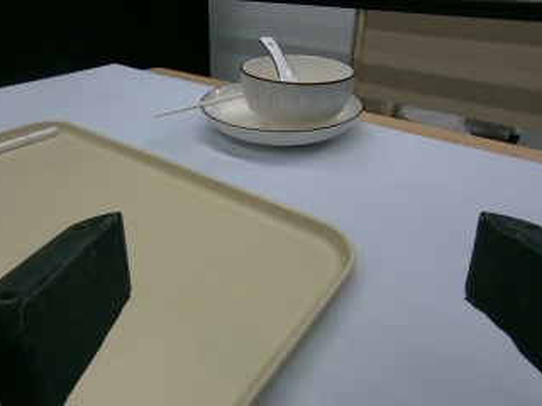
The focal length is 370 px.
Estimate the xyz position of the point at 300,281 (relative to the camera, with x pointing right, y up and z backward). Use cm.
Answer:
(1.7, -4.6, -21.6)

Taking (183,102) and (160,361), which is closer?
(160,361)

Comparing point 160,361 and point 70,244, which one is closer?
point 70,244

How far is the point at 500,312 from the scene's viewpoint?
9.0 cm

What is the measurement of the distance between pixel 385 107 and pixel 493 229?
174.0 centimetres

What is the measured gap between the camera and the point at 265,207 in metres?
0.267

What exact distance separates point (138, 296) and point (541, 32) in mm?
1331

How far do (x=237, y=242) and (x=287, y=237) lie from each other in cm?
3.3

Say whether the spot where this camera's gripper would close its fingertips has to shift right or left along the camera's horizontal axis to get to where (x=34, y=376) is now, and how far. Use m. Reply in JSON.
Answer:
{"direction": "left", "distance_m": 0.045}

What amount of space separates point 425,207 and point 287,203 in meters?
0.109

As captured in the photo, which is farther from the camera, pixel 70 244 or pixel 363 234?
pixel 363 234

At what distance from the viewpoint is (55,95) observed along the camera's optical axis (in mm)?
516

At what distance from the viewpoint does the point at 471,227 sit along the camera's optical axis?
0.879ft

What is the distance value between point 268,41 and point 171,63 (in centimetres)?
129.8

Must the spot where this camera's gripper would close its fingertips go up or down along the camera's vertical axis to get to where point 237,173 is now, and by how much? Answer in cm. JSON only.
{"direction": "up", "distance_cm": 3.5}

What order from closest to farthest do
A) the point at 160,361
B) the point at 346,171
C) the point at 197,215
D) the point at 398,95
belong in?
the point at 160,361, the point at 197,215, the point at 346,171, the point at 398,95

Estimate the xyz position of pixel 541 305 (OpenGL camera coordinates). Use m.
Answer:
(0.058, -0.022, -0.079)

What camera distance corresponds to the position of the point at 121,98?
50.7cm

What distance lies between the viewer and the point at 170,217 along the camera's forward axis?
0.877ft

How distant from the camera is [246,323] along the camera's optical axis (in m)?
0.191

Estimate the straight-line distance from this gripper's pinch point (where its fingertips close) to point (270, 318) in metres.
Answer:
0.097

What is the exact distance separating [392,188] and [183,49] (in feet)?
4.956

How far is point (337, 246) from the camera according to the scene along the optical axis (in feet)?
0.774

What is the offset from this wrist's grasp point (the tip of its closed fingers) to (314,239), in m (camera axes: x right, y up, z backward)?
(0.022, -0.016, -0.134)

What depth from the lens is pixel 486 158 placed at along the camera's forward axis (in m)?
0.363

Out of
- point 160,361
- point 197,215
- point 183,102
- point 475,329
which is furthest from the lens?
point 183,102

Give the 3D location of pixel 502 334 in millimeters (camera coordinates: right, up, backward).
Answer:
(119, -68, -190)
